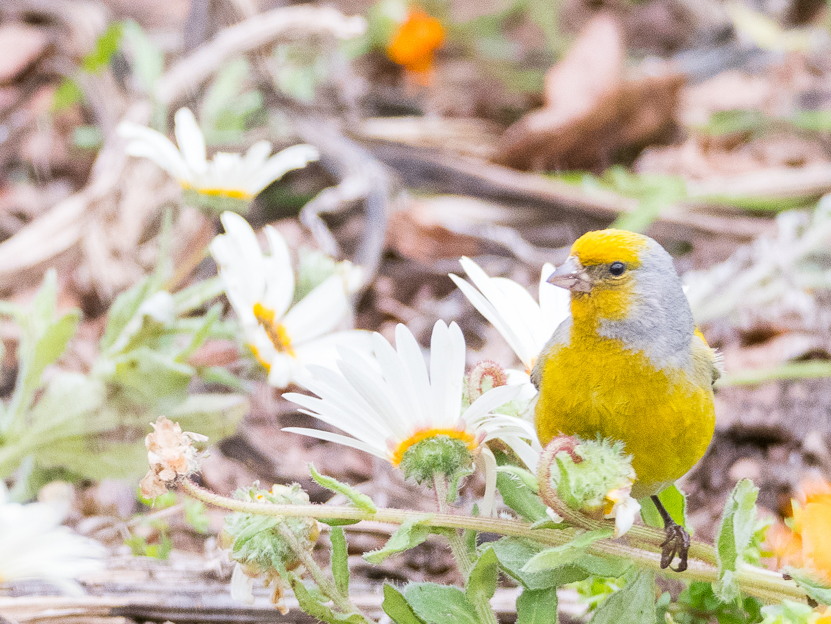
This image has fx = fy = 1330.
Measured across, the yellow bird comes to 0.05 m.
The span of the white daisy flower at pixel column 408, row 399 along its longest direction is 0.06 m.
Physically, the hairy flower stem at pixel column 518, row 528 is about 0.16 m in length.
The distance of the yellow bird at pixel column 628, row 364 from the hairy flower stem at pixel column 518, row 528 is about 0.05 m.
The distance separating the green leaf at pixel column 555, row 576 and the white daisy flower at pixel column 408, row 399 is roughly 0.06 m.
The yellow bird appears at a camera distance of 0.35 m.
